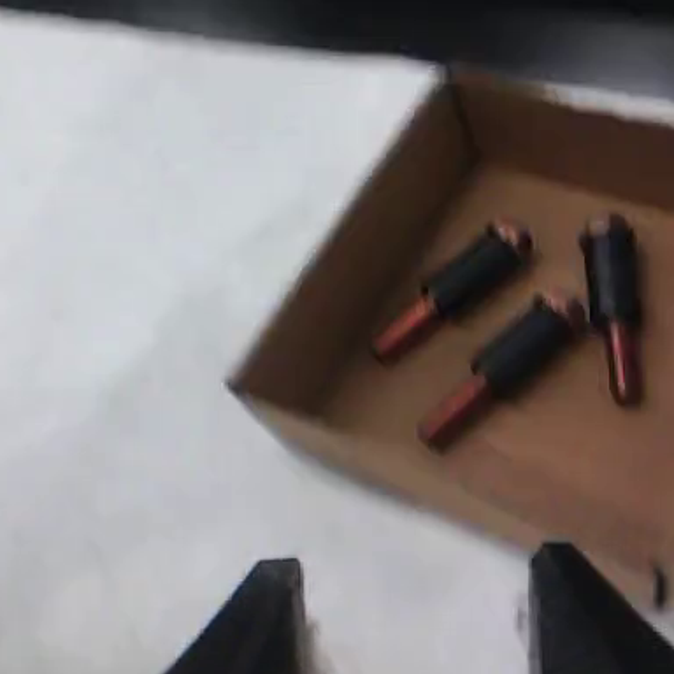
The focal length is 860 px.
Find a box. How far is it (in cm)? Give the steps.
Position in the image: (348, 251)
Endpoints: (440, 515), (621, 113)
Apparent size = √((621 − 440)² + (515 − 113)²) = 441 px
Physical size ≈ 18.2 cm
Depth = focal length × physical size ÷ apparent size = 860 × 18.2 ÷ 441 = 35.5 cm
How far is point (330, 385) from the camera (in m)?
0.389
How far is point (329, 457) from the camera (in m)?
0.359
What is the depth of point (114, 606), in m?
0.372
